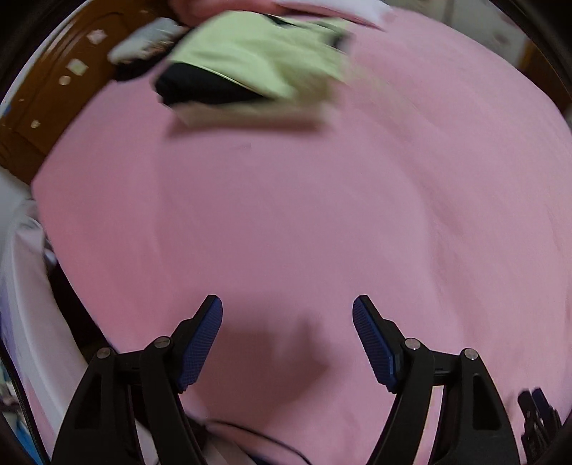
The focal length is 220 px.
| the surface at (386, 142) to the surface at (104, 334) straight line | 429 mm. |
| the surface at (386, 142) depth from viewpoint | 225 mm. |
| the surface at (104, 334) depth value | 202 mm. |
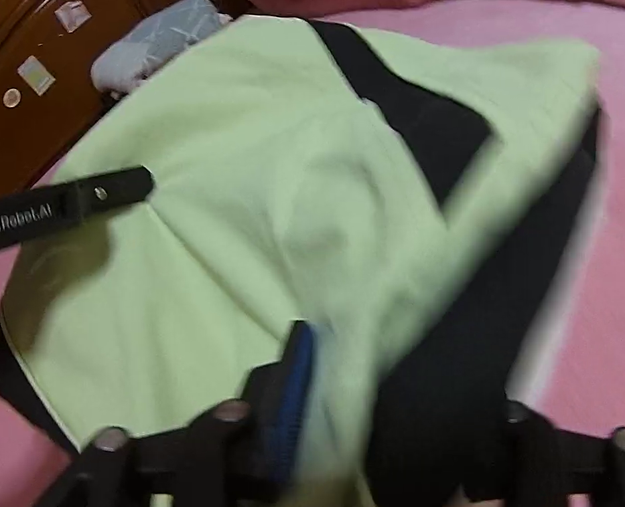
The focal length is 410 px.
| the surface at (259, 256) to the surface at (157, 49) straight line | 646 mm. |
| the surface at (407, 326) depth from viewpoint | 123 mm. |
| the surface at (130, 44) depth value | 667 mm. |
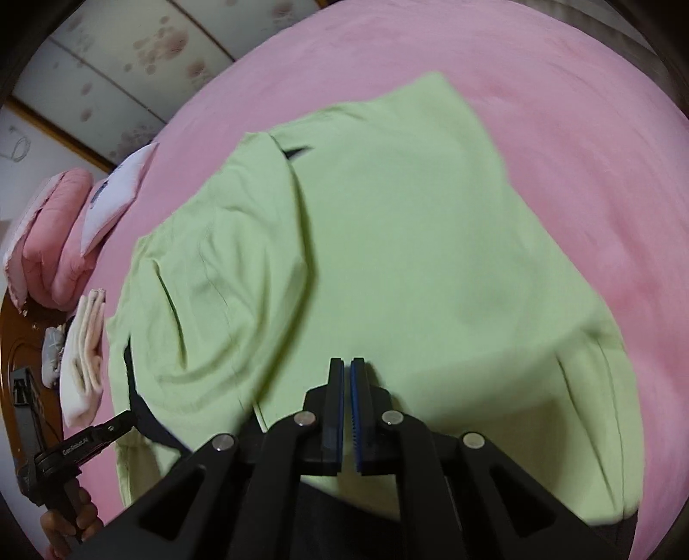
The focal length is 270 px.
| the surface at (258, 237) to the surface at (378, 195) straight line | 84 mm. |
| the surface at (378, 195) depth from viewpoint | 144 mm. |
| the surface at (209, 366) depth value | 153 mm. |
